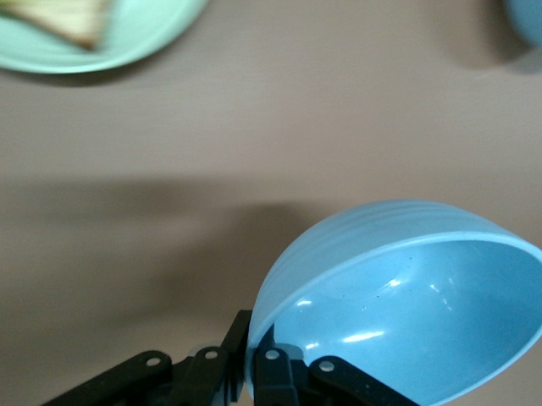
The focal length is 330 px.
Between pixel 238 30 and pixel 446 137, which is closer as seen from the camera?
pixel 238 30

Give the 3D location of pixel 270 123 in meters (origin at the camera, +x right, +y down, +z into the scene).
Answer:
(-0.002, -0.064, 0.255)

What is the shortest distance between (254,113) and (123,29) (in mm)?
102

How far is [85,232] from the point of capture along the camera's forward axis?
0.767 ft

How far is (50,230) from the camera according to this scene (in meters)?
0.227

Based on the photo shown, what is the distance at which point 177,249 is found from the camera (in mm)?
256

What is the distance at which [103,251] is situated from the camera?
9.46 inches

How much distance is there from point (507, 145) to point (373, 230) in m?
0.300

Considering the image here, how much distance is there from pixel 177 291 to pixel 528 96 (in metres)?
0.377

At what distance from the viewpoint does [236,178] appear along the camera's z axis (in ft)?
0.845

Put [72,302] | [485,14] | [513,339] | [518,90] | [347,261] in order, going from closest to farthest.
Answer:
[347,261] → [513,339] → [72,302] → [485,14] → [518,90]

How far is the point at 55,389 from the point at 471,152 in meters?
0.414

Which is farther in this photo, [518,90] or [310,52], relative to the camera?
[518,90]

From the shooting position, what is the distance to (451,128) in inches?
11.96

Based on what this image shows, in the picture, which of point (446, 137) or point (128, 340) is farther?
point (446, 137)

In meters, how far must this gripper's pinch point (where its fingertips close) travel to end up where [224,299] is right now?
0.117

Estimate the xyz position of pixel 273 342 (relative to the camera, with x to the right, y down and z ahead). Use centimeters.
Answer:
(0.0, 5.4, 12.9)

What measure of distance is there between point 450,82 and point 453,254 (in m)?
0.195

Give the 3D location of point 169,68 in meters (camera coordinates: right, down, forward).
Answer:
(-0.072, -0.096, 0.228)

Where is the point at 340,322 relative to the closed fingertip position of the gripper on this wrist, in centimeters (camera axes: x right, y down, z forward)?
(4.9, 0.4, 2.3)

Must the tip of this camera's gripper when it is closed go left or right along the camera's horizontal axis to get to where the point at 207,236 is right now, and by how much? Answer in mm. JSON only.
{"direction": "left", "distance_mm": 43}

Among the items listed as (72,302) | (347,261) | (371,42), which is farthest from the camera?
(371,42)

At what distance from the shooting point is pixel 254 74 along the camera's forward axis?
0.244m

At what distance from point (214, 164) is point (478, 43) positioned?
0.848ft

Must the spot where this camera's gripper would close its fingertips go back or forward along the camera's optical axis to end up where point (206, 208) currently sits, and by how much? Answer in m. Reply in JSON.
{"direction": "forward", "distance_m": 0.091}

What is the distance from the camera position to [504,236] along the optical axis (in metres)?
0.110

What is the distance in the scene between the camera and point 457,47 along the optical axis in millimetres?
287
